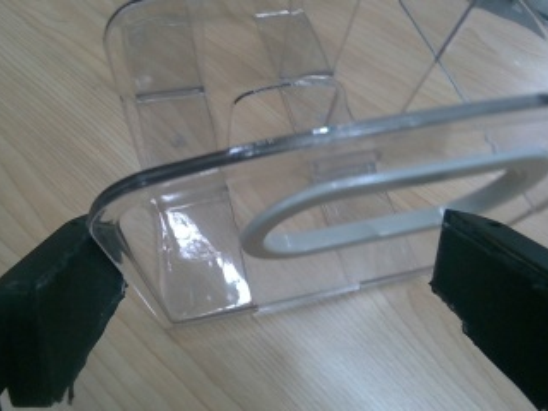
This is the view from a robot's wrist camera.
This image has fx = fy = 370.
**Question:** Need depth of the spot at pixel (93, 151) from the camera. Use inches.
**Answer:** 9.0

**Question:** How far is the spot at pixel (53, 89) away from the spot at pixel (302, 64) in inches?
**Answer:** 7.1

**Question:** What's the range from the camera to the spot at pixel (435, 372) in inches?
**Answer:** 7.5

